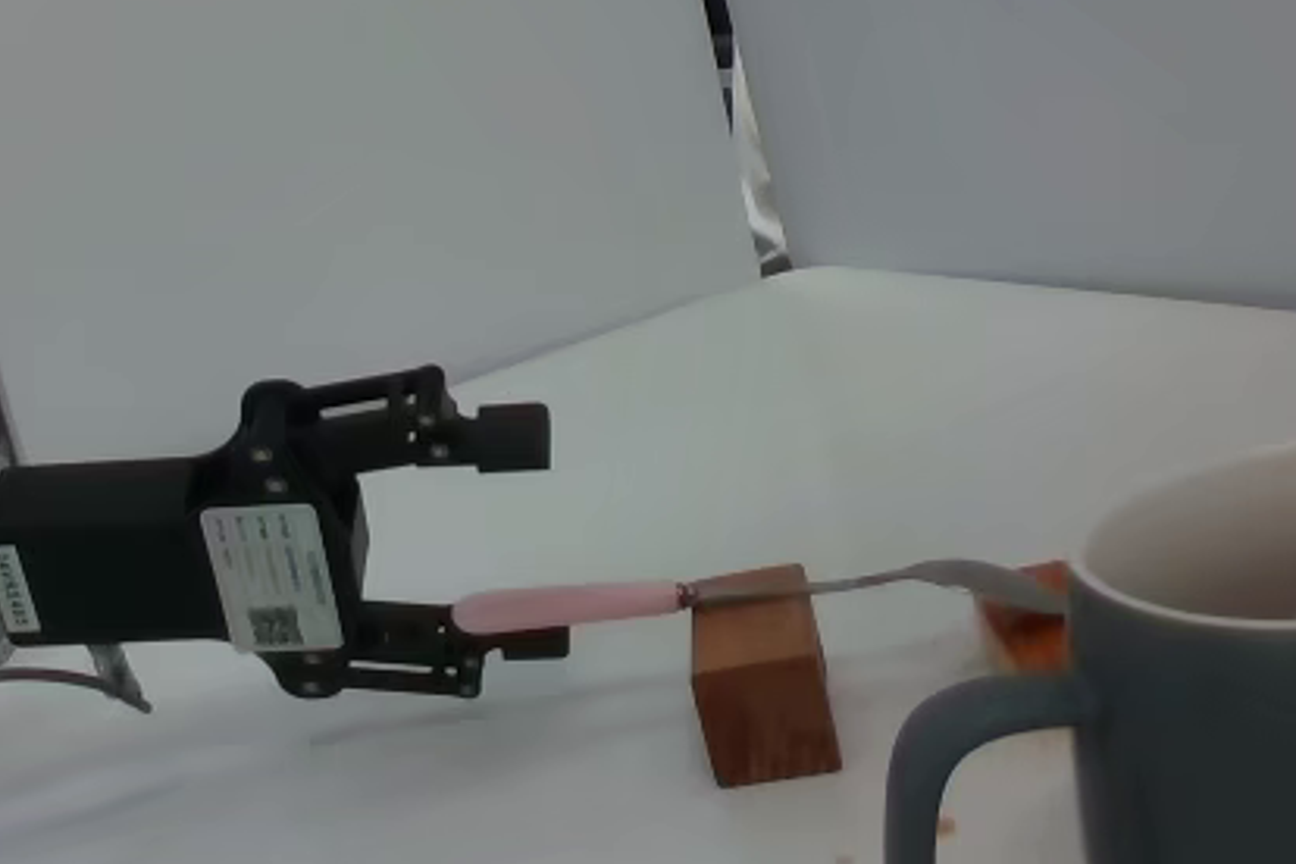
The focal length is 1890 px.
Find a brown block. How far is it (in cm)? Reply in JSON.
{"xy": [756, 652], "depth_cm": 44.5}
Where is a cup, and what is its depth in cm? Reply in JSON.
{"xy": [1222, 693], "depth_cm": 27.3}
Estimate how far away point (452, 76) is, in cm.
90.6
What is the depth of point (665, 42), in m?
0.948
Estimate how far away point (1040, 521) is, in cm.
57.1
